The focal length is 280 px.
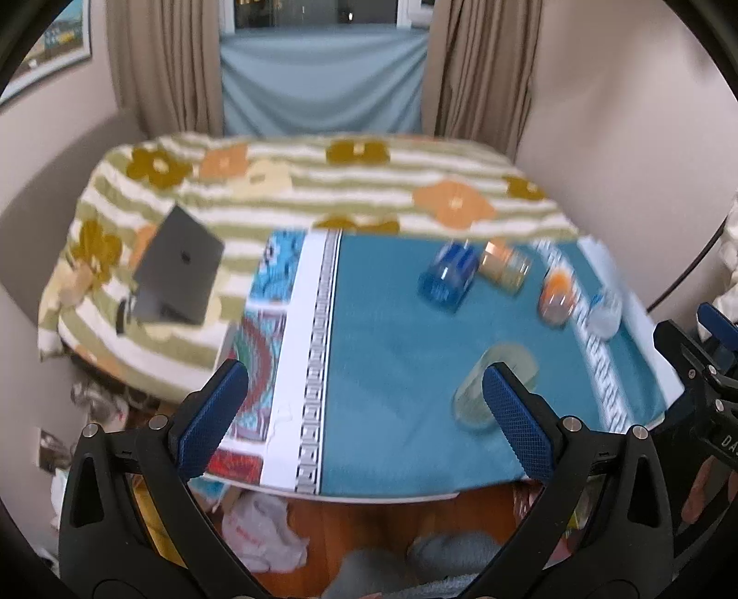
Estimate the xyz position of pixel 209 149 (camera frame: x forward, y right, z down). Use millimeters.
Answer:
(1089, -747, -635)

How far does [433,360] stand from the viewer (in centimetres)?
34.7

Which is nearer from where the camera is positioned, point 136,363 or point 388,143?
point 136,363

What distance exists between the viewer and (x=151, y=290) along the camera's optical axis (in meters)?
0.480

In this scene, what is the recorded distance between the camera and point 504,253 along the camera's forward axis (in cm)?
39.9

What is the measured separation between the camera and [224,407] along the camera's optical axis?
8.5cm

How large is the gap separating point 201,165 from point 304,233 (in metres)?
0.902

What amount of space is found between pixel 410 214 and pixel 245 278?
1.688 feet

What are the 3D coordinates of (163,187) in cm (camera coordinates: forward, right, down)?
(83.5, -77.2, -36.7)

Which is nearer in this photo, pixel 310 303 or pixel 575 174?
pixel 310 303

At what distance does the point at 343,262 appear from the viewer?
17.78 inches

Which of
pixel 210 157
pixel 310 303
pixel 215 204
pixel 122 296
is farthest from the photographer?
pixel 210 157

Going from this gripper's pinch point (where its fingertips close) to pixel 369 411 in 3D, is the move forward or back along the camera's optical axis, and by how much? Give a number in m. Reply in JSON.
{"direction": "forward", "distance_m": 0.171}

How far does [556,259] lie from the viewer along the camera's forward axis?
48.5 cm

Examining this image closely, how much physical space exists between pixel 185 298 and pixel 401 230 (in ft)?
1.952

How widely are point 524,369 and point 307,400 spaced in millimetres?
236

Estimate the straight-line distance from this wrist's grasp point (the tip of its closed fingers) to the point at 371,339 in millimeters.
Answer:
237

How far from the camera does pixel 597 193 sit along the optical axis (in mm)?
813

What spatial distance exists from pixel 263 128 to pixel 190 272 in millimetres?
1141

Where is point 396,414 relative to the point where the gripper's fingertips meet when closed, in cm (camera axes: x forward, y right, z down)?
(17.0, 3.4, 11.4)

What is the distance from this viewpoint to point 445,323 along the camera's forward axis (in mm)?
384

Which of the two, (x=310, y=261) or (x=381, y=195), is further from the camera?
(x=381, y=195)

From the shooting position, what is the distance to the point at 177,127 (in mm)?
1074

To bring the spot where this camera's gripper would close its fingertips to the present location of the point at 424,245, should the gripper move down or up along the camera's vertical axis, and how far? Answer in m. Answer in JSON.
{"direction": "up", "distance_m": 0.102}

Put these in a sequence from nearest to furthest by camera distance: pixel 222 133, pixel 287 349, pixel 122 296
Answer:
pixel 287 349 < pixel 122 296 < pixel 222 133

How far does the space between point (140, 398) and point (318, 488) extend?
89.4cm

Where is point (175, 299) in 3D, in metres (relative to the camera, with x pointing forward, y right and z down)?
(0.535, -0.430, 0.034)
